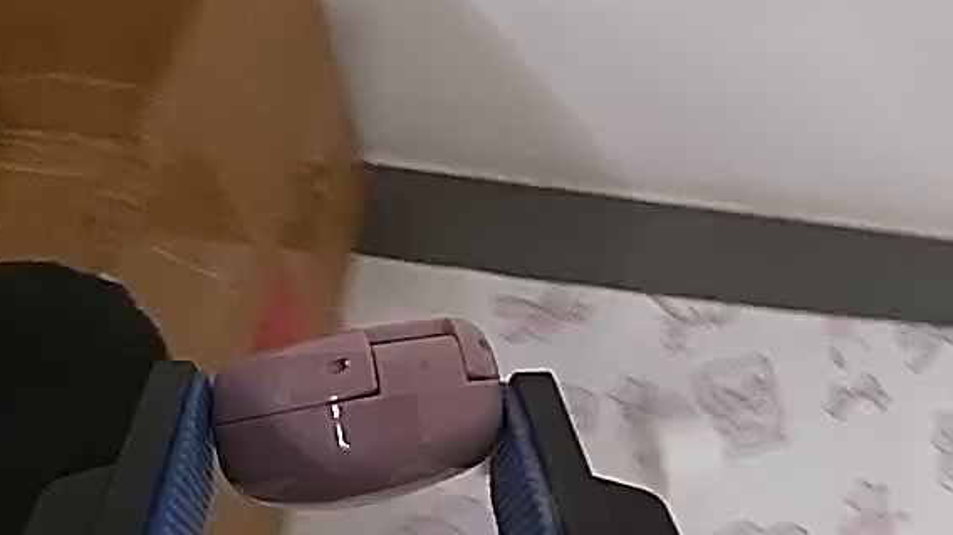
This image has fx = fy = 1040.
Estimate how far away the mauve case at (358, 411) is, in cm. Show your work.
True span ~ 1.9 cm
Opposite edges: (344, 329), (373, 497)
Span in pixels = sqrt((373 - 344)**2 + (497 - 329)**2) = 170 px
Distance from the camera = focal length * true span / span in pixels = 1040 * 1.9 / 170 = 11.6 cm
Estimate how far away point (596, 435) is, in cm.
42.3
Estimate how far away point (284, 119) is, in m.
0.368
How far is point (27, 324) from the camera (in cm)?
14.9
